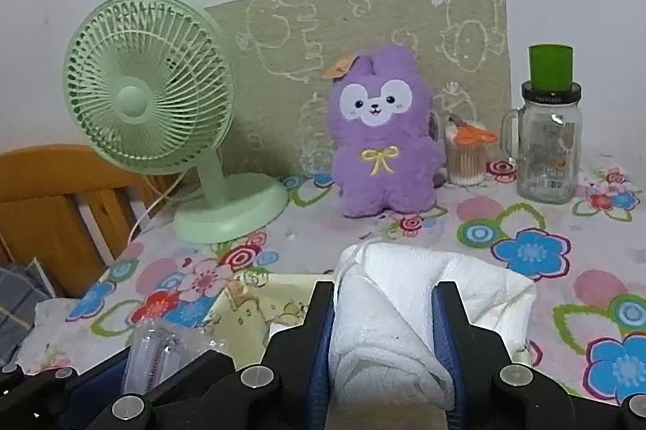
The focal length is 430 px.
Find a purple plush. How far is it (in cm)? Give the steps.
Location: (385, 136)
Edge pixels: (331, 135), (431, 126)
Apparent span = √((431 - 331)² + (135 - 126)²) = 100 px
True span ≈ 12.5 cm
Distance from the camera = focal length · true span / apparent span = 430 · 12.5 / 100 = 53.8 cm
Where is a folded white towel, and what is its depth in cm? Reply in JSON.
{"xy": [395, 337], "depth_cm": 9.0}
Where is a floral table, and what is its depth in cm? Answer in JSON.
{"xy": [631, 288], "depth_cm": 34.4}
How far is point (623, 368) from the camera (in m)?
0.27
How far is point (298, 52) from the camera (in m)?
0.58
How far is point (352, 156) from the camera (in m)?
0.51
